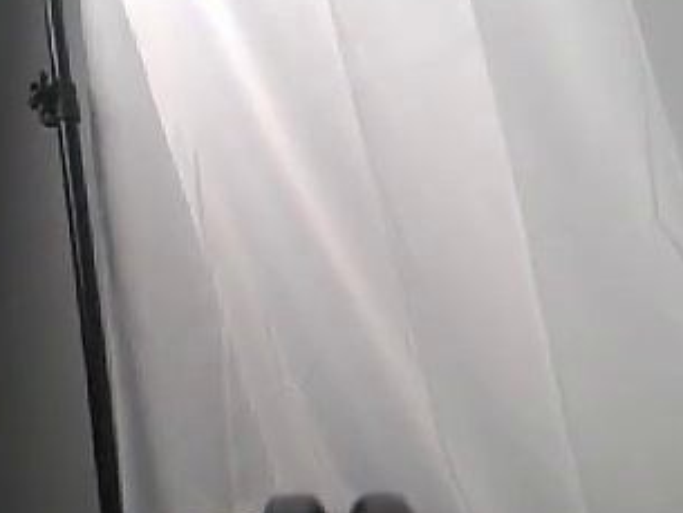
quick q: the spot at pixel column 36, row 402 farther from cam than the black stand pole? Yes
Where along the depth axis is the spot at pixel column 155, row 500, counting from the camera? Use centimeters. 100.5 centimetres
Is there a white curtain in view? Yes
